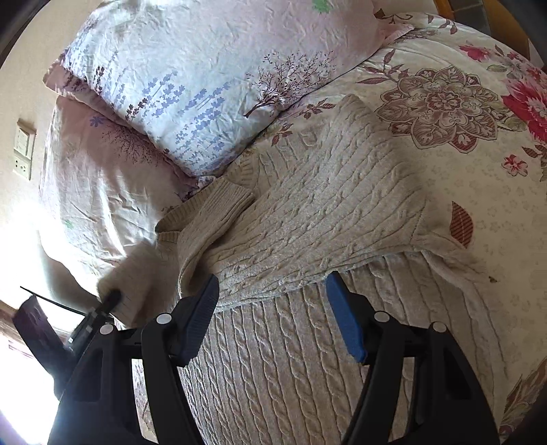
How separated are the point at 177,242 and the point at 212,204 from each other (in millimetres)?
90

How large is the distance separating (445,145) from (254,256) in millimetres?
204

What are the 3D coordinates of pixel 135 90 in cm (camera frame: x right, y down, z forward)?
(-17.8, -17.1, 18.9)

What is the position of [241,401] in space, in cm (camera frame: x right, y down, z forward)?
(-3.0, 17.2, 14.6)

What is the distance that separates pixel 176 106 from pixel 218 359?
0.299 meters

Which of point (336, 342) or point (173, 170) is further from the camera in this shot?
point (173, 170)

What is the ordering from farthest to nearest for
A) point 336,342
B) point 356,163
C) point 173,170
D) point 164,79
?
point 173,170
point 164,79
point 356,163
point 336,342

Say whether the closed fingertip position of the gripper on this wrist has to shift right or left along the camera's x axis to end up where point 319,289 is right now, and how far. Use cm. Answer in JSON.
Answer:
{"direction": "right", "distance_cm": 3.5}

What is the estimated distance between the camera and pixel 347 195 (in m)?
0.150

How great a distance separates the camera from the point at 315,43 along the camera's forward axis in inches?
6.88

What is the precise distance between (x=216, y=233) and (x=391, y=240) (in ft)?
0.587

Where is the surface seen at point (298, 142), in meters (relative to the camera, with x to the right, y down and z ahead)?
(0.029, -0.090, 0.225)

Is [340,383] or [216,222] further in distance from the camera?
[216,222]

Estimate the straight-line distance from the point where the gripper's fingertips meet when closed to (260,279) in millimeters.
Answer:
60

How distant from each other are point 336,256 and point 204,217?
0.194 m

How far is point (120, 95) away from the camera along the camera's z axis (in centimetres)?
19.3

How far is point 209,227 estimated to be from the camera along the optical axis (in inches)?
9.61

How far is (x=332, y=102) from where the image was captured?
22.2 cm

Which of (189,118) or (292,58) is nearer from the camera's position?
(292,58)

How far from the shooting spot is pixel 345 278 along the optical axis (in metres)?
0.142

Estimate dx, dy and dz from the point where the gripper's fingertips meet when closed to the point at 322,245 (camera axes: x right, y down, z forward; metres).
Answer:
(0.037, -0.019, 0.026)

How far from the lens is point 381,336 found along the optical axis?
2.43 inches

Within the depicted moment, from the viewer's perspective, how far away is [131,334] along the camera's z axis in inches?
2.56

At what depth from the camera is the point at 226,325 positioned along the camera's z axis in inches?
7.80

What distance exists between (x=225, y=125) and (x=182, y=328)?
252mm

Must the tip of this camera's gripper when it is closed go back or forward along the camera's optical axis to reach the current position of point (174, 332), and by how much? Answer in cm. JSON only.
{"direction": "back", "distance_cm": 6.1}

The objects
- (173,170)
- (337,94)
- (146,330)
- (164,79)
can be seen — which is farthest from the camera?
(173,170)
